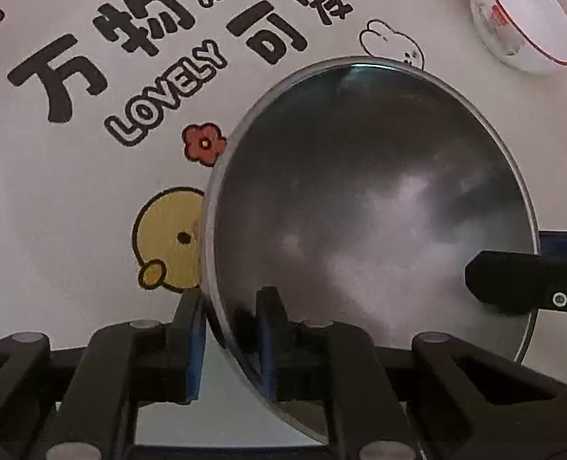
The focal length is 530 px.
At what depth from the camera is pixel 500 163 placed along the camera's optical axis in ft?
0.60

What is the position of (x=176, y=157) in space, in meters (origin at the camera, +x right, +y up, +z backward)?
(-0.041, 0.027, -0.200)

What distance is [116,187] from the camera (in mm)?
185

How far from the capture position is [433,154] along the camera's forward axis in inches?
7.21

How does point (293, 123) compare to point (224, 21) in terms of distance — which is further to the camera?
point (224, 21)

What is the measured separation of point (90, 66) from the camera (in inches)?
7.70

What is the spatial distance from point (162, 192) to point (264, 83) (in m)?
0.07

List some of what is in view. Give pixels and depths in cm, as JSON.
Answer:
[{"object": "steel bowl", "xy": [369, 196], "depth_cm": 18.0}]

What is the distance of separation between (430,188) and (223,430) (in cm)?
11.0

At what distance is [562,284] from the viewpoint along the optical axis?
16.0 cm

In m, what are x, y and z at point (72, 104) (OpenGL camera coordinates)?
(-0.079, 0.047, -0.187)

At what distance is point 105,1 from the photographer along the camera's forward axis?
0.683ft

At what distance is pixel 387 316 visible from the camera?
18.2 cm

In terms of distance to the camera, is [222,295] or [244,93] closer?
[222,295]

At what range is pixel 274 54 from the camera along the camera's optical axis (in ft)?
0.78

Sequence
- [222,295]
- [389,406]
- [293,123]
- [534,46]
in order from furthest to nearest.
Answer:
[534,46] → [293,123] → [222,295] → [389,406]

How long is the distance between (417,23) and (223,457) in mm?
289
